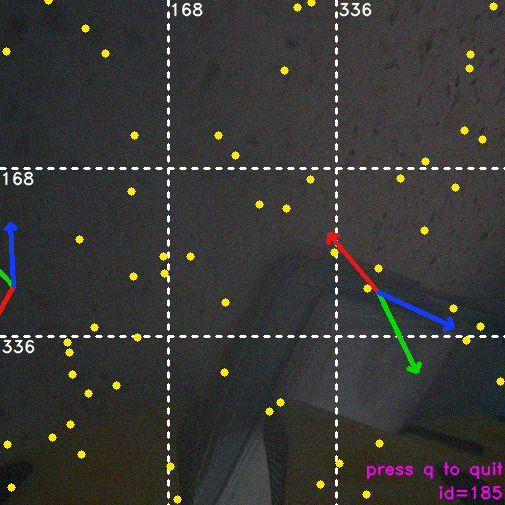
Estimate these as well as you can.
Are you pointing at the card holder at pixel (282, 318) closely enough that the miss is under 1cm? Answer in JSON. {"value": false}
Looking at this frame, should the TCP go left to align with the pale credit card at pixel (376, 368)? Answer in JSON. {"value": false}
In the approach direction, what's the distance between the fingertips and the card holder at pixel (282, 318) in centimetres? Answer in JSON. {"value_cm": 0.6}
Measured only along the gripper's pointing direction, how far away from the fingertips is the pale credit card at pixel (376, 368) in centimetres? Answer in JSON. {"value_cm": 1.8}
